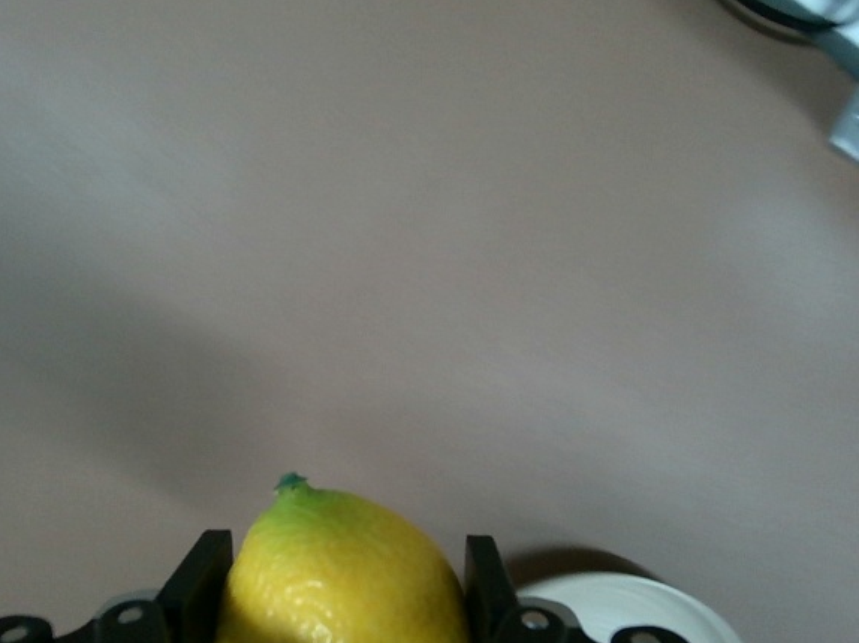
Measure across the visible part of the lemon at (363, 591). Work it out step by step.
Real size ≈ 5.4 cm
Endpoints: (225, 591), (461, 591)
Apparent size = 461 - 225 = 236 px
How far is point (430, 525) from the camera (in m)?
0.31
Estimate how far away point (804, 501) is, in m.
0.33
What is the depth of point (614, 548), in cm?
31.8
